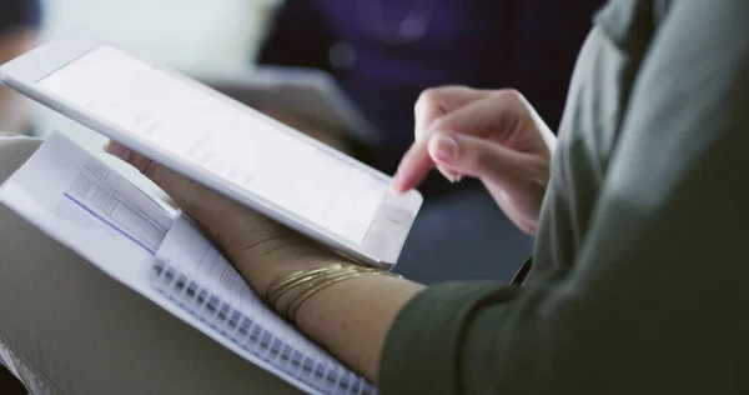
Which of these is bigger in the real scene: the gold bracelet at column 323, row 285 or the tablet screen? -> tablet screen
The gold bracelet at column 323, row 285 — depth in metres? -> 0.588
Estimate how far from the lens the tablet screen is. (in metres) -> 0.691
